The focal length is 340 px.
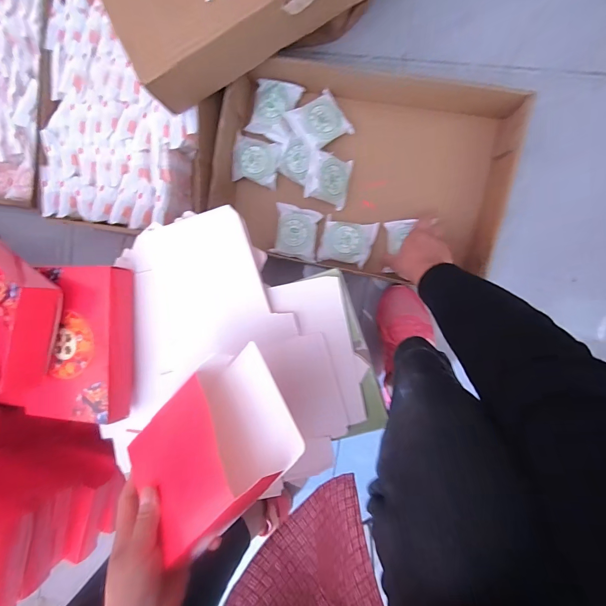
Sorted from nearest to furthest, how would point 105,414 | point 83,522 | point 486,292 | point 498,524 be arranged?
point 498,524, point 486,292, point 105,414, point 83,522

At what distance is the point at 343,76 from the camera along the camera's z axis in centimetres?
58.5

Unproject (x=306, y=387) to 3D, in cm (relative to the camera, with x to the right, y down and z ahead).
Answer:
(0.5, 10.9, 43.8)

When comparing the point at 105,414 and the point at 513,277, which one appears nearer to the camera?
the point at 105,414

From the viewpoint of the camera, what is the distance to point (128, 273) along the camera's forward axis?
1.481 ft

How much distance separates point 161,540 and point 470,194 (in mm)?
635

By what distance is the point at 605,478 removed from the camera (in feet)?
0.586

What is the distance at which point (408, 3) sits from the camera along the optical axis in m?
0.586

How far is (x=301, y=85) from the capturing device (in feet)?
1.893

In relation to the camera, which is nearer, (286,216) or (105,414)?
(105,414)

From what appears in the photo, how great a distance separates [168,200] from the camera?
57.6 cm

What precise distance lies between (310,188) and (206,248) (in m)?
0.221

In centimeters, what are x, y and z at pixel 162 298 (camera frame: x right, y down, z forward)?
(-18.5, -0.6, 44.7)

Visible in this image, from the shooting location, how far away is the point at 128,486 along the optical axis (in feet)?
1.163

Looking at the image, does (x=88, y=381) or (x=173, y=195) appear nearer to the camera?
(x=88, y=381)

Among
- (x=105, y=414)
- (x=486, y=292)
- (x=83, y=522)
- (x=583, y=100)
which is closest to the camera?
(x=486, y=292)

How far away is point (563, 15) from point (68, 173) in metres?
0.875

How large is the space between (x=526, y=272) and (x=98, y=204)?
787mm

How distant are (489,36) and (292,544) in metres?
0.858

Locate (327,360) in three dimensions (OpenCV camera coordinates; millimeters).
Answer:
(31, 73, 433)

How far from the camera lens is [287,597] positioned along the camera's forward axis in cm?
38.5

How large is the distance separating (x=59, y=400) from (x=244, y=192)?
42.5 centimetres

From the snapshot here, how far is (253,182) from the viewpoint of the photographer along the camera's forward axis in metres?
0.615
